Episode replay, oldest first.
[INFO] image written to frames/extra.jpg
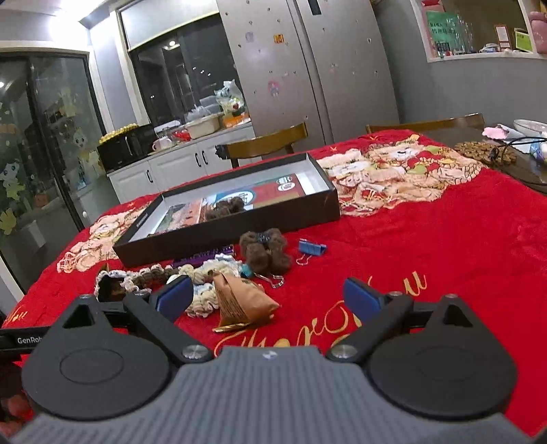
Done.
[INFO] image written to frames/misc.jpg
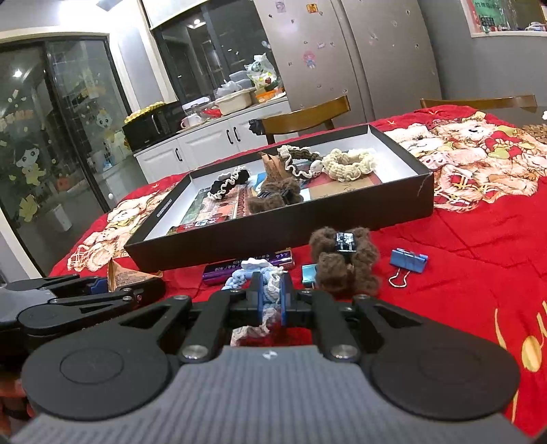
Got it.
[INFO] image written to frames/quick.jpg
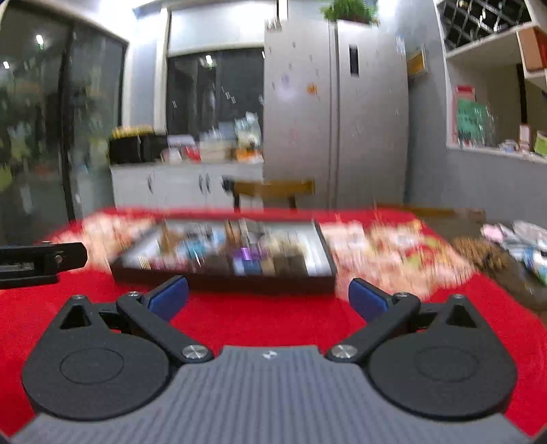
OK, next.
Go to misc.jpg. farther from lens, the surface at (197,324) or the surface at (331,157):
the surface at (331,157)
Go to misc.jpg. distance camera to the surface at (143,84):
1983 millimeters
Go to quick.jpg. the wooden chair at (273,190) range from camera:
1220 millimeters
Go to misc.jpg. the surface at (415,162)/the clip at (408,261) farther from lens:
the surface at (415,162)
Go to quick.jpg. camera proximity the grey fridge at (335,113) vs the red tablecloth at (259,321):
the red tablecloth
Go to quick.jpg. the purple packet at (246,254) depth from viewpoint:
377 millimeters
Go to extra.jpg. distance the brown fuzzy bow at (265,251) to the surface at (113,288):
193 millimeters
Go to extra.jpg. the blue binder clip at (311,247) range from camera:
256 millimeters
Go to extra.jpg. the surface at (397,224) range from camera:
258 millimeters
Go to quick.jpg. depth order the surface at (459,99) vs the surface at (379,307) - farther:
the surface at (459,99)
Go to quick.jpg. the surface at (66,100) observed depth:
1328 millimeters
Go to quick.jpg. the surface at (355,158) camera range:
1457 millimeters
